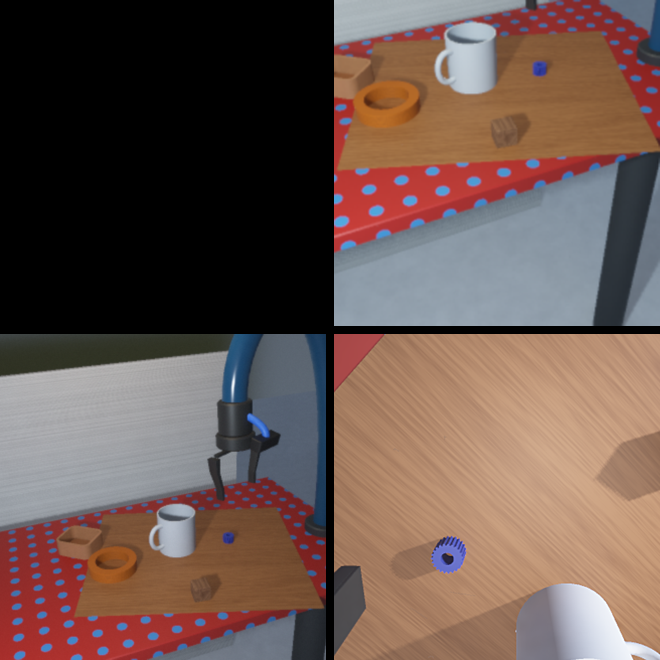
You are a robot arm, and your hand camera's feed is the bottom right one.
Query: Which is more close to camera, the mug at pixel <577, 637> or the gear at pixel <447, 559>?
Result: the mug
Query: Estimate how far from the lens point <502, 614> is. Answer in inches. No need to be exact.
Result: roughly 13 inches
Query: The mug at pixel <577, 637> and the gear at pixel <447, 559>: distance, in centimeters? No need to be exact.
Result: roughly 12 centimeters
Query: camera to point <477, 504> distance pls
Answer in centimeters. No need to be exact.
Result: roughly 30 centimeters
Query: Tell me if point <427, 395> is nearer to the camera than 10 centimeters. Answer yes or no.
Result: no
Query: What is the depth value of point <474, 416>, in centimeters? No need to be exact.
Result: roughly 28 centimeters
